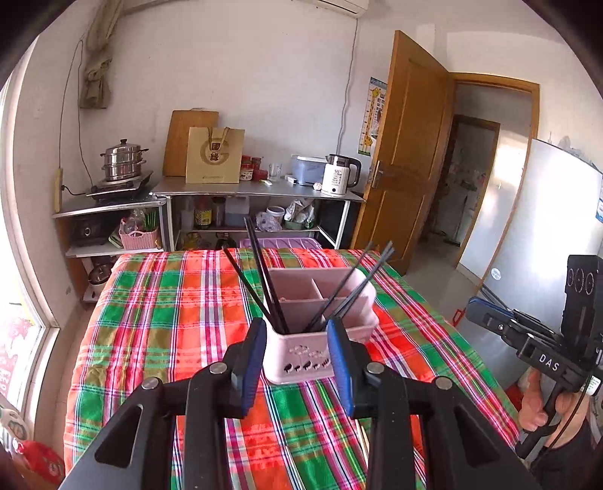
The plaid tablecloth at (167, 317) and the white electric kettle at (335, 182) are 1124 millimeters apart.
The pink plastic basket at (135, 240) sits 971 millimeters from the camera.
